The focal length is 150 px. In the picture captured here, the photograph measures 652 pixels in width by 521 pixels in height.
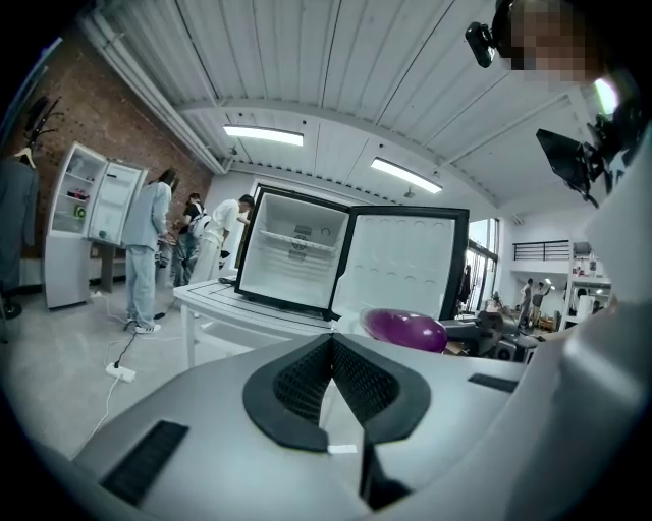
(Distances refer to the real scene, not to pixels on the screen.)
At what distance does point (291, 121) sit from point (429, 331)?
2.76 meters

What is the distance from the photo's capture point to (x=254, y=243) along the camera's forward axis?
62.7 cm

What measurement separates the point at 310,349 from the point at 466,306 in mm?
5477

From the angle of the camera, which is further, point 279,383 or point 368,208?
point 368,208

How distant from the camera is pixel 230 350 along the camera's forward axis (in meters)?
0.54

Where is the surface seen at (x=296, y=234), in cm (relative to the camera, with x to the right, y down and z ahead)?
(-16.9, -13.7, 83.0)

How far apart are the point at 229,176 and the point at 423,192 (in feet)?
14.83

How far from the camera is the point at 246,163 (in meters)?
3.17

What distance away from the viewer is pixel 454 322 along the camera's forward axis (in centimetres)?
17.8

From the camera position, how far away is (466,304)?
3495 millimetres

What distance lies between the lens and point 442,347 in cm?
11.7

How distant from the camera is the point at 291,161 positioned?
289.6 centimetres

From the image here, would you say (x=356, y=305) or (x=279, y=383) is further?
(x=356, y=305)

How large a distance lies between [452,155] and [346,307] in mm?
2632

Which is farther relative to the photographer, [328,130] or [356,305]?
[328,130]

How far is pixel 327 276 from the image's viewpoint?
0.78 meters

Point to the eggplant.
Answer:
(404, 329)

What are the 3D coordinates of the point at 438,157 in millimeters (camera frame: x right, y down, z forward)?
(1628, -1508, 1726)
